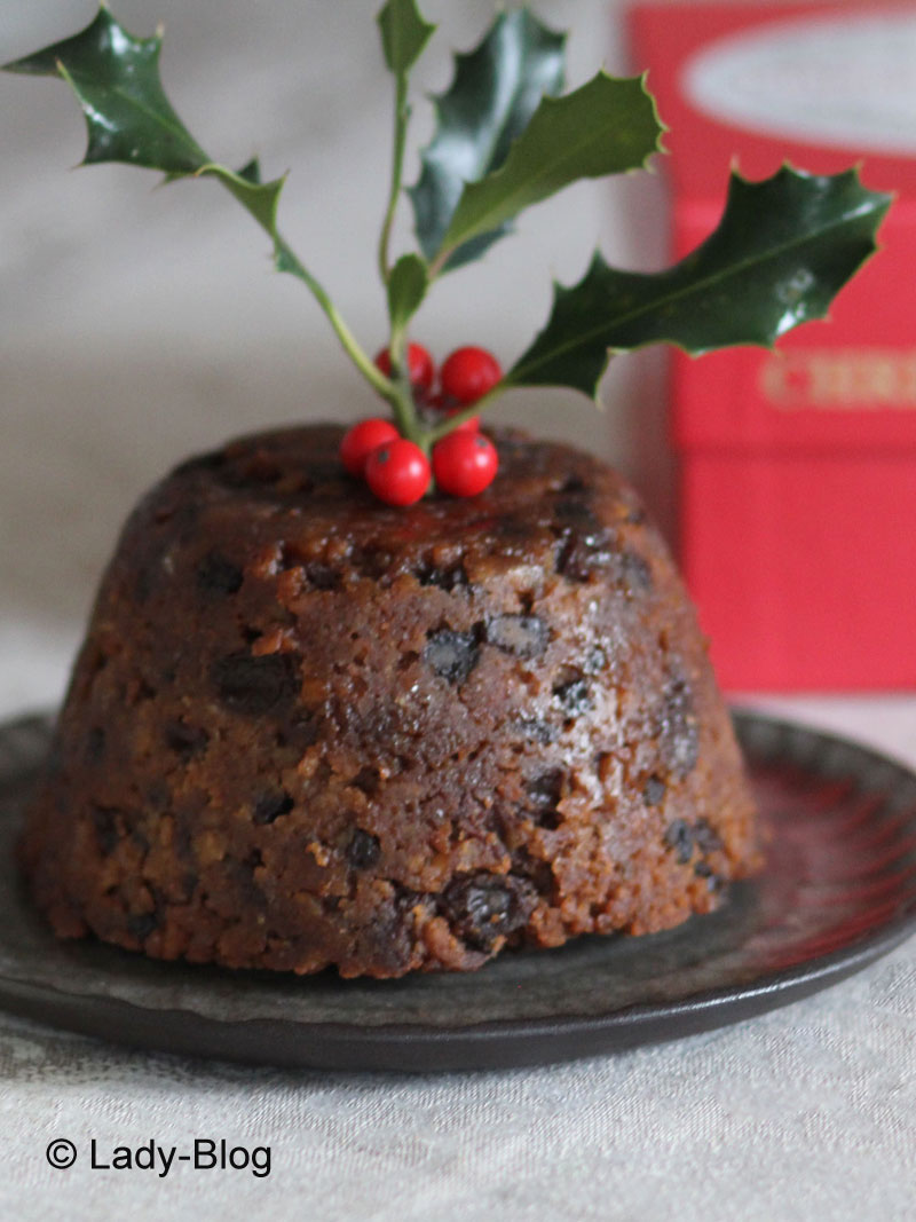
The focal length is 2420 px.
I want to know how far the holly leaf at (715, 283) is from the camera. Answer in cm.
I'd say 31.3 cm.

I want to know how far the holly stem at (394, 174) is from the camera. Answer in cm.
I'd say 31.8 cm.

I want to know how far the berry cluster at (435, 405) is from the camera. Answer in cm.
I'd say 33.8 cm.

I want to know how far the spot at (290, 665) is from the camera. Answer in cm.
I'd say 30.7 cm.

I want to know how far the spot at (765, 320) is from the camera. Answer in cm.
I'd say 31.0 cm.

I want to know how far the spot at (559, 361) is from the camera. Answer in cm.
I'd say 32.0 cm.

